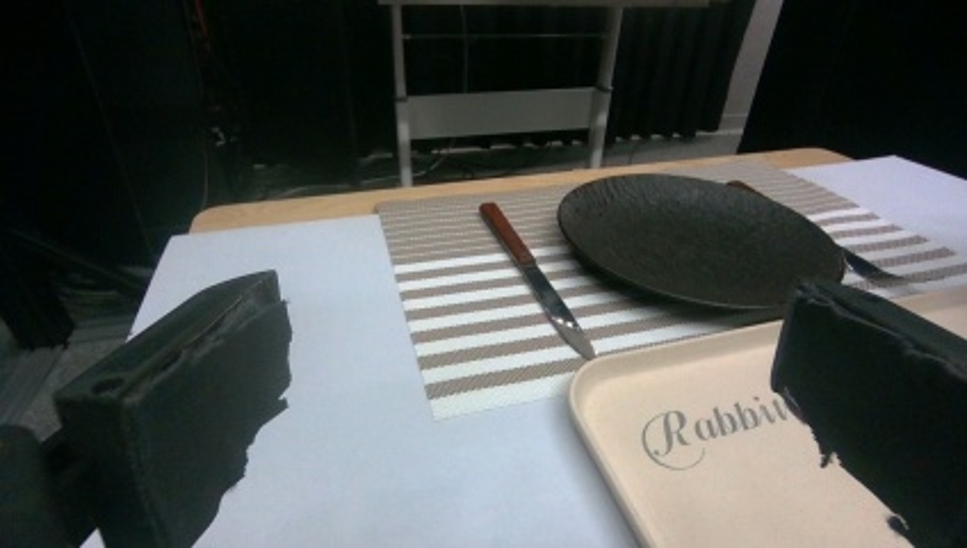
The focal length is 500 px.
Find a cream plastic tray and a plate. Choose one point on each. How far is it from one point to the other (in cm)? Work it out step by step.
Cream plastic tray: pixel (703, 450), depth ≈ 23.6 cm
Plate: pixel (689, 238), depth ≈ 39.9 cm
Offset across the image ≈ 12.9 cm
Depth offset = 39.9 - 23.6 = 16.3 cm
Total distance = √(offset across the image² + depth offset²) = √(12.9² + 16.3²) = 20.8 cm
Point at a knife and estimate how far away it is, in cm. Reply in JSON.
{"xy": [559, 313], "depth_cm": 32.3}
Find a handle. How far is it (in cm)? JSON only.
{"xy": [491, 213], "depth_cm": 42.8}
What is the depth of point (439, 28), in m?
1.844
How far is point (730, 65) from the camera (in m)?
2.466
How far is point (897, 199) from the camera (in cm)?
49.7
